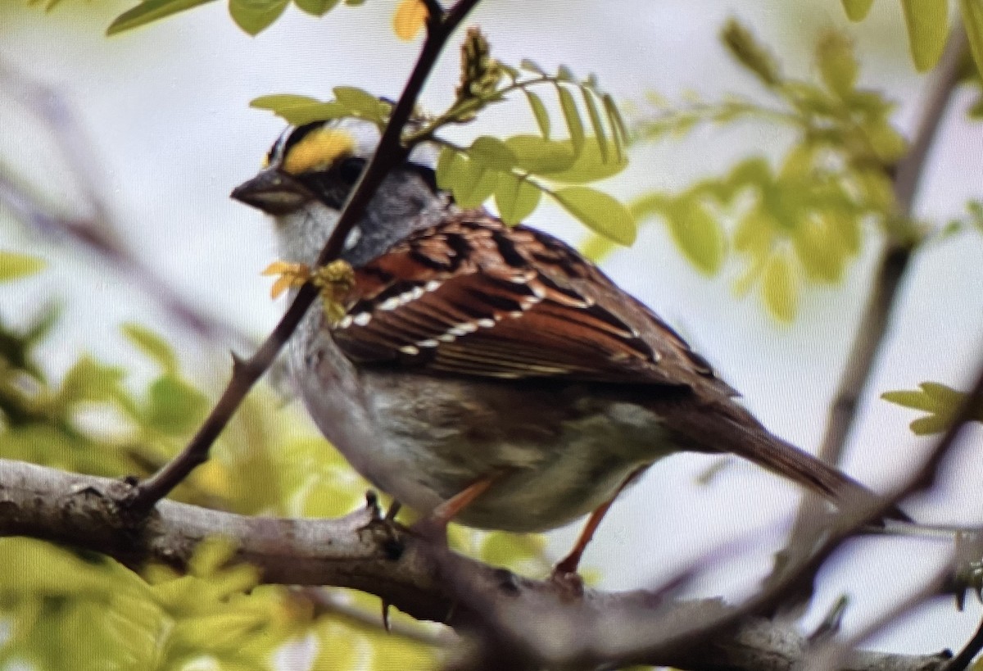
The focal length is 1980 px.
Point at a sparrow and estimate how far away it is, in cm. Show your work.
Position in the image: (487, 354)
Endpoints: (232, 197), (871, 497)
Apparent size = √((871 - 232)² + (497 - 197)²) = 706 px
Actual size ≈ 16.2 cm
Distance from the camera = focal length × actual size / apparent size = 1980 × 16.2 / 706 = 45.4 cm
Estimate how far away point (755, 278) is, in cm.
44.7
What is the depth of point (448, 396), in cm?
45.4
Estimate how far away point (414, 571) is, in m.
0.379
